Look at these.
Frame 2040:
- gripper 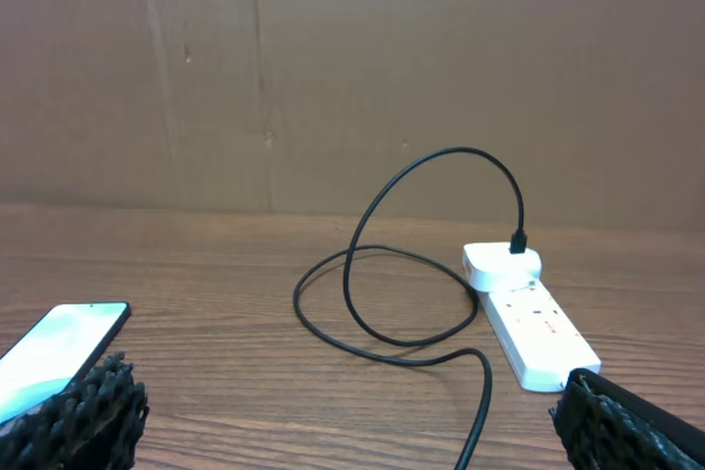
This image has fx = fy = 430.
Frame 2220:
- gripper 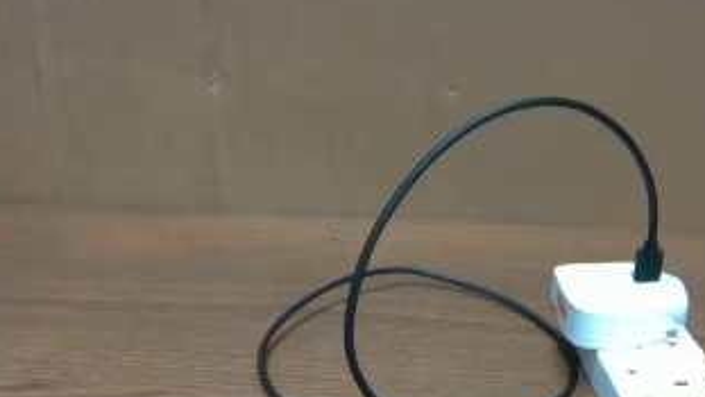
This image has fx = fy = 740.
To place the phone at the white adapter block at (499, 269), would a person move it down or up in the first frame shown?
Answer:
Up.
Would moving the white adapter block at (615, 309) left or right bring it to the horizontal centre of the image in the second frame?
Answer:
Left.
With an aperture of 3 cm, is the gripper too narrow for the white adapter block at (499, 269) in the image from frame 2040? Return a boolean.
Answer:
True
